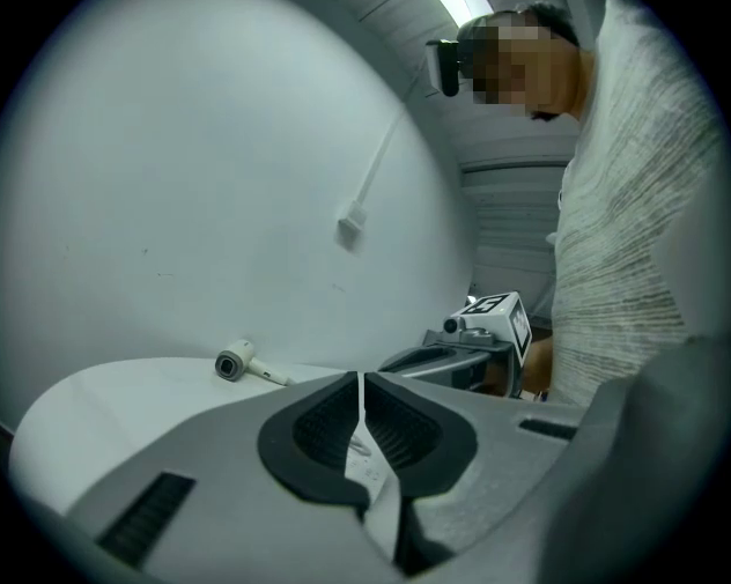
the hair dryer at 236,364 camera distance: 13.0 inches
point 221,171 ↔ the hair dryer at 236,364 distance: 19.1 inches
camera-to-point 426,244 distance: 41.3 inches
true distance point 516,300 to point 391,289: 28.0 inches
point 400,180 z-depth: 30.8 inches
point 326,167 vs point 521,331 farther: Point 326,167
point-to-point distance point 521,331–point 326,167: 26.2 inches
camera-nearest of point 221,171 and point 391,289: Point 221,171
